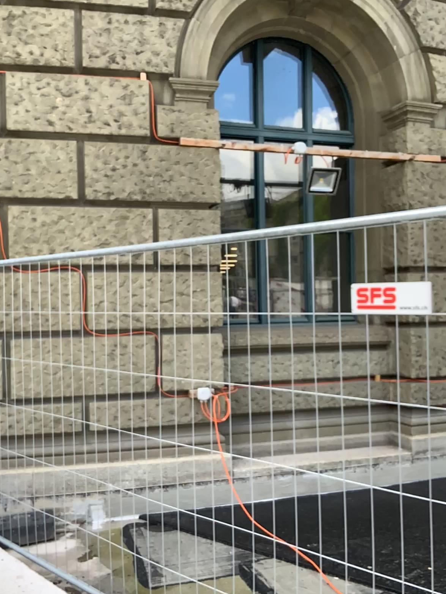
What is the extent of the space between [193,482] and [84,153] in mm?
2720

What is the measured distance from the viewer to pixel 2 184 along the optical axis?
15.1 ft

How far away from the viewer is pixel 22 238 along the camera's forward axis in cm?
463

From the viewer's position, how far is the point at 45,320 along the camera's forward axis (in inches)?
182

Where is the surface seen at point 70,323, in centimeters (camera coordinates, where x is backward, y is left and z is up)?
(-465, 117, -20)

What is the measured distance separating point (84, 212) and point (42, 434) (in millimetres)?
1741

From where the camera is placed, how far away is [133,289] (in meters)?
4.73

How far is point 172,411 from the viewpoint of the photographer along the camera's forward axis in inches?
191

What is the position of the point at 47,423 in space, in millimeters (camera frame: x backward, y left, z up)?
(-4680, 1353, -974)

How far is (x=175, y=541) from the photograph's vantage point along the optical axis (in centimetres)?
410

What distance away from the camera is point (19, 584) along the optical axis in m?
3.14

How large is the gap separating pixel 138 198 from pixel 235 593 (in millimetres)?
2924

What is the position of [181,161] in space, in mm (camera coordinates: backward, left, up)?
(-4900, 333, 1086)

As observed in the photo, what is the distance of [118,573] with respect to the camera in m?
3.74

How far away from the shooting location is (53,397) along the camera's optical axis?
15.4 feet

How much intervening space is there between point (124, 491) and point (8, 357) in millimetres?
1369
